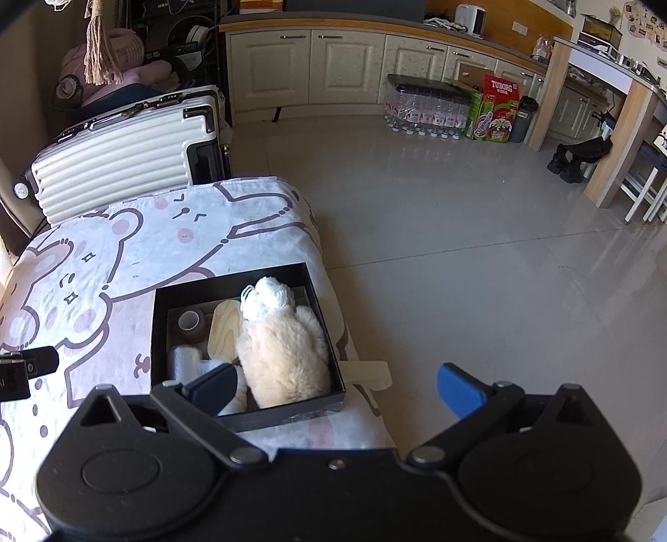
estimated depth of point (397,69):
123 centimetres
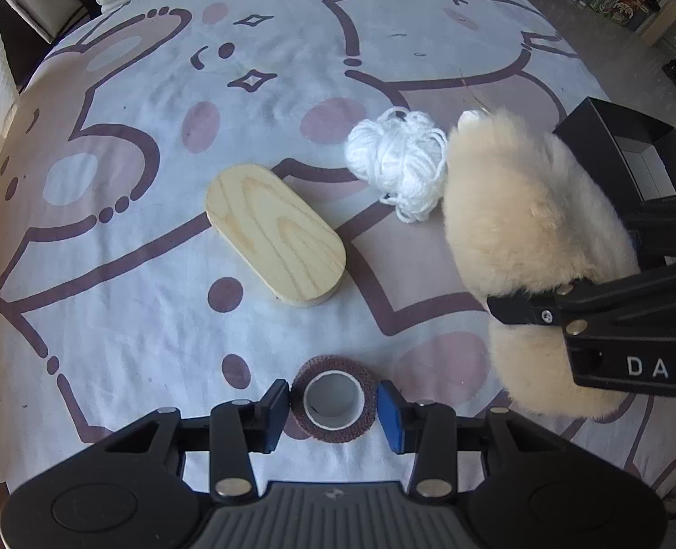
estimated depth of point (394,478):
17 centimetres
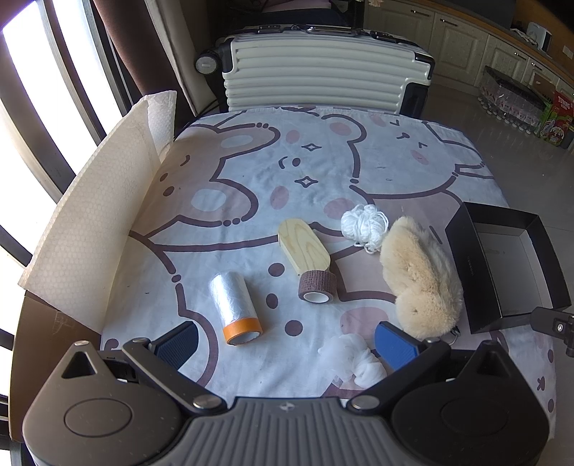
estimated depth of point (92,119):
38 centimetres
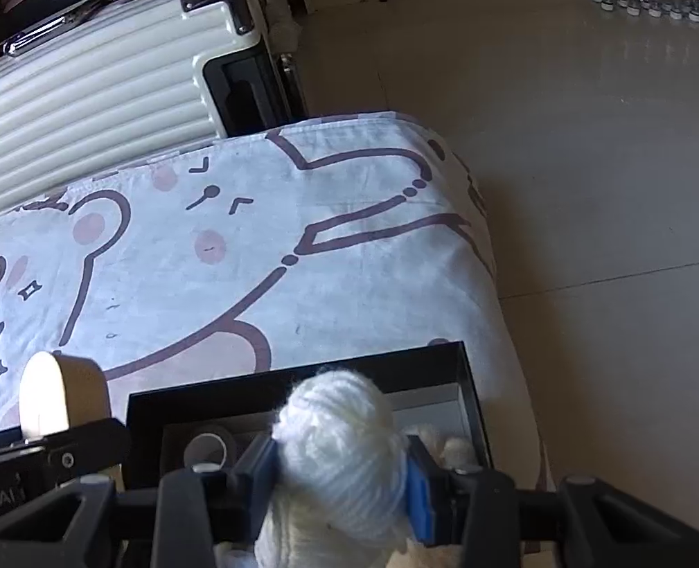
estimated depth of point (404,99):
88 centimetres
